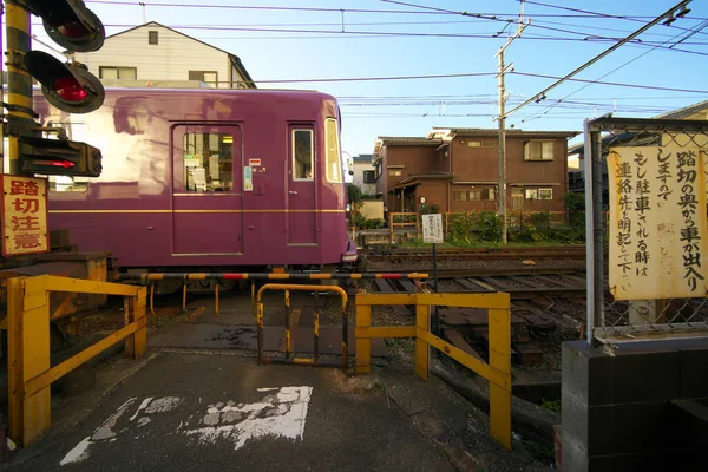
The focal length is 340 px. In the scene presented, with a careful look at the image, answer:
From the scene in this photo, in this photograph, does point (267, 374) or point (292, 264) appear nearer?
point (267, 374)

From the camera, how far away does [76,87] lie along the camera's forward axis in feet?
9.45

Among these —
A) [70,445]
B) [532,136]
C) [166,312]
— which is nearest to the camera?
[70,445]

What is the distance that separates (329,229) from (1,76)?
14.1 feet

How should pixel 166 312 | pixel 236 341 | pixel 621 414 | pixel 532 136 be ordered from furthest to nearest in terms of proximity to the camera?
pixel 532 136 > pixel 166 312 > pixel 236 341 > pixel 621 414

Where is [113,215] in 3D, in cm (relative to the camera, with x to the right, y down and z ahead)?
(-372, -32, 523)

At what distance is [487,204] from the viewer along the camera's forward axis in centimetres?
2488

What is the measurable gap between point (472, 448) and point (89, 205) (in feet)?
19.7

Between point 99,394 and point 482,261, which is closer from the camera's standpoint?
point 99,394

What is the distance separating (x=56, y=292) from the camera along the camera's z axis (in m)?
2.71

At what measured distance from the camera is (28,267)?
2844 mm

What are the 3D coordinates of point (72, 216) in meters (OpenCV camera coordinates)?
(-4.34, -0.30, 5.21)

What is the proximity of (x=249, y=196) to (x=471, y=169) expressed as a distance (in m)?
22.5

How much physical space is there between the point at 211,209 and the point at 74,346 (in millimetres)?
2472

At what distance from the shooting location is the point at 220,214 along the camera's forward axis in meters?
5.30

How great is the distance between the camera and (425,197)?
80.2 feet

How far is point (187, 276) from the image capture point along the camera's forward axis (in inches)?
163

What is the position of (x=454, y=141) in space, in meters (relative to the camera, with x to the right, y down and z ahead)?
(7.40, -6.97, 24.75)

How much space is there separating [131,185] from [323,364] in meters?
4.17

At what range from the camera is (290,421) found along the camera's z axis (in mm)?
2557

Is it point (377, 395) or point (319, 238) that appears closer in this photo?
point (377, 395)

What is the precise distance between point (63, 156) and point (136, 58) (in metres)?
21.9

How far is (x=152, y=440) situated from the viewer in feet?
7.73
